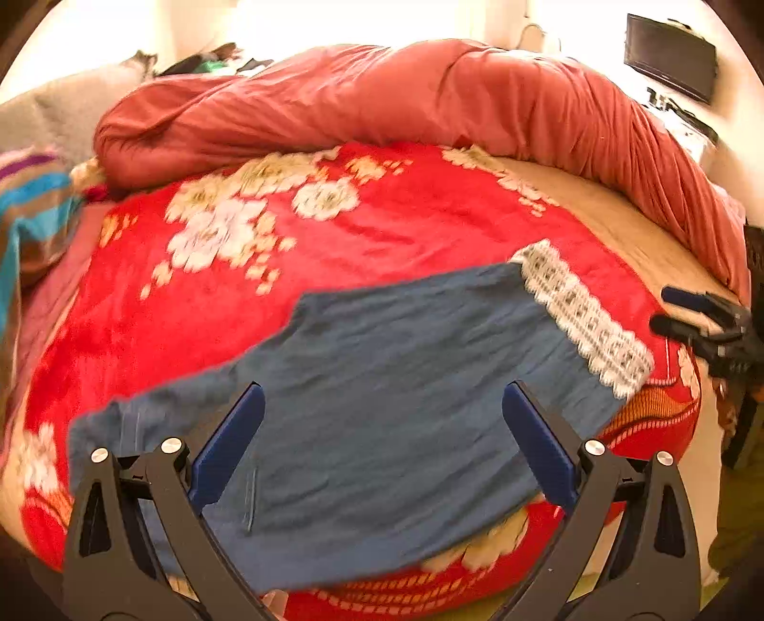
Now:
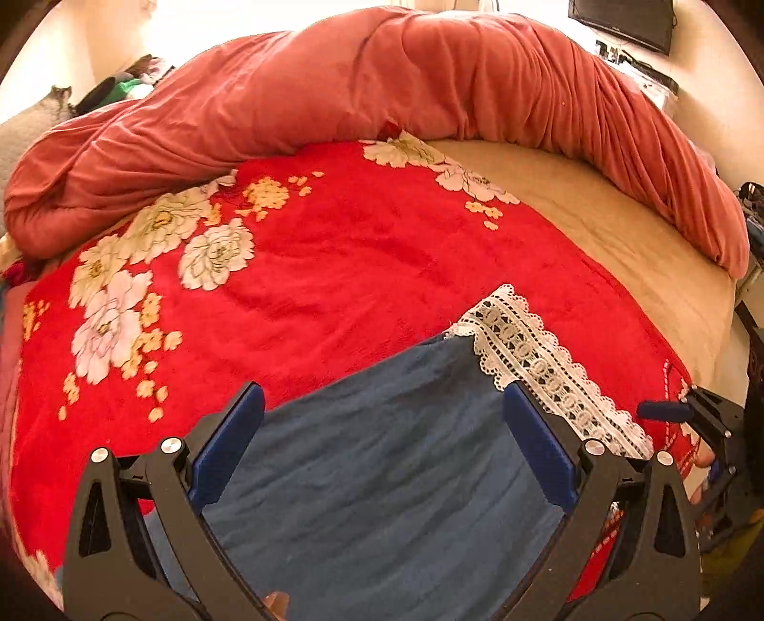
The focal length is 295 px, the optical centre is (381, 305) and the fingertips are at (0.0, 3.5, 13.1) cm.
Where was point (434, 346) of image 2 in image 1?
[494, 266]
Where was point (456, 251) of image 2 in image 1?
[510, 224]
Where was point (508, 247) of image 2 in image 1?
[548, 228]
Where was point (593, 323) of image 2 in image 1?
[609, 283]
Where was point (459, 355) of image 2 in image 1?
[511, 273]
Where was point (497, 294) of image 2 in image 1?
[538, 243]
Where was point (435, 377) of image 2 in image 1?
[497, 281]
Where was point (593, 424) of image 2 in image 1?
[605, 334]
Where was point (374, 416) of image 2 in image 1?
[453, 296]
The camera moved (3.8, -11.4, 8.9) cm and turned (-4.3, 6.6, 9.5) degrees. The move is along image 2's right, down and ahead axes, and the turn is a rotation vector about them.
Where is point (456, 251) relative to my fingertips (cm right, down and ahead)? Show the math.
Match in image 1: (510, 224)
Lens distortion: too large to triangulate
Depth: about 29.8 cm
Right of the camera: about 7.9 cm
Down from the camera: about -5.7 cm
Offset = (right, down, depth) - fingertips = (7.9, -5.7, 29.8) - (0.0, 3.5, 13.1) = (7.9, -9.2, 16.7) cm
Between the fingers? no
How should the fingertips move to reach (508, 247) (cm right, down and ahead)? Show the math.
Match in image 1: (548, 228)
Lens distortion: too large to triangulate
Depth: about 29.8 cm
Right of the camera: about 14.0 cm
Down from the camera: about -6.4 cm
Offset = (right, down, depth) - fingertips = (14.0, -6.4, 29.8) - (0.0, 3.5, 13.1) = (14.0, -9.9, 16.7) cm
Between the fingers? no
